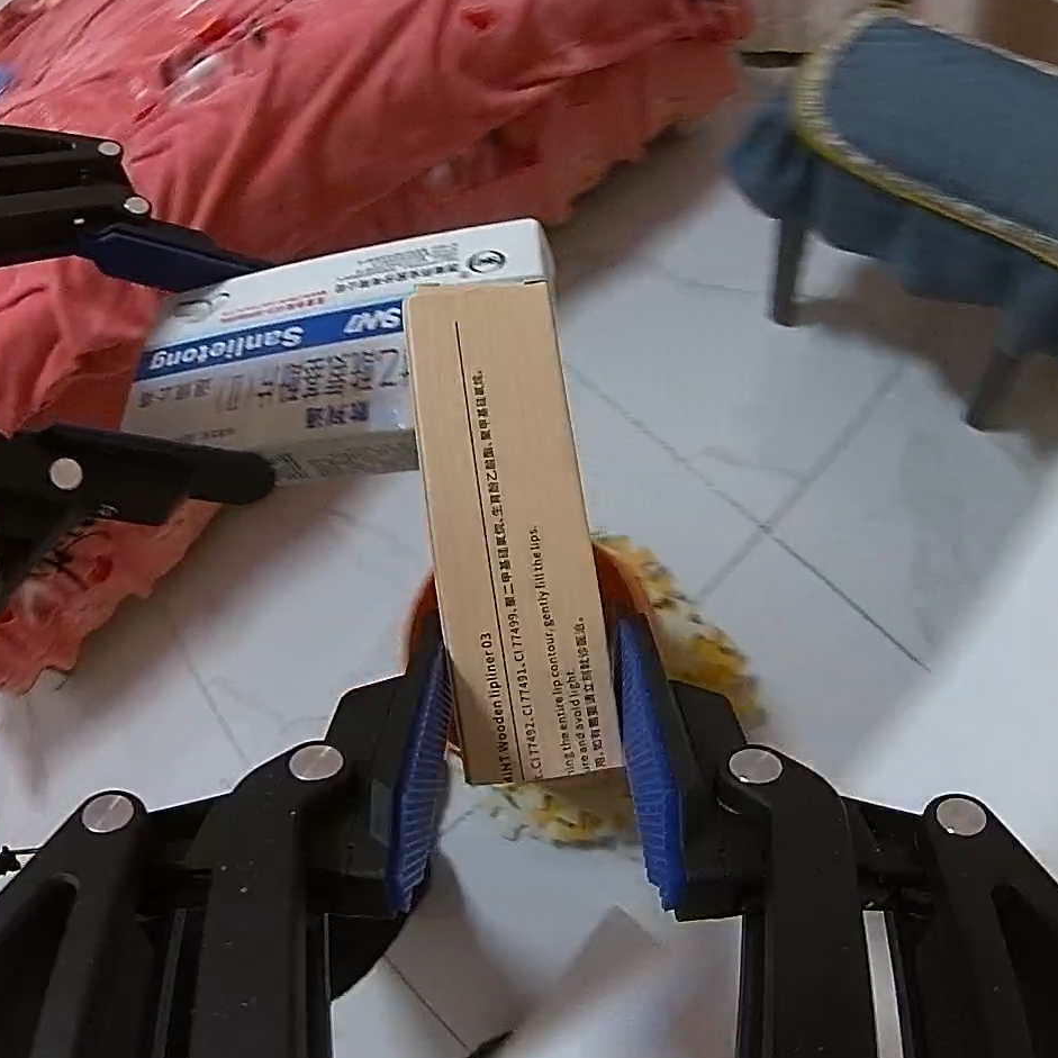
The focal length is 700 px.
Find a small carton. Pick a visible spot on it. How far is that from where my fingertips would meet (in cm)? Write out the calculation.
Where the fingertips would meet: pixel (530, 657), depth: about 12.9 cm
Small carton: pixel (523, 624), depth: about 10.6 cm
Ahead = object depth - fingertip depth = 10.6 - 12.9 = -2.3 cm
Right of the fingertips: about -0.1 cm
Down from the fingertips: about -1.2 cm
Straight-line distance = sqrt(ahead^2 + right^2 + down^2) = sqrt((-2.3)^2 + (-0.1)^2 + (-1.2)^2) = 2.6 cm
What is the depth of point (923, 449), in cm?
84.1
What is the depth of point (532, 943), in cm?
67.7
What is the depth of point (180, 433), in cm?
14.7
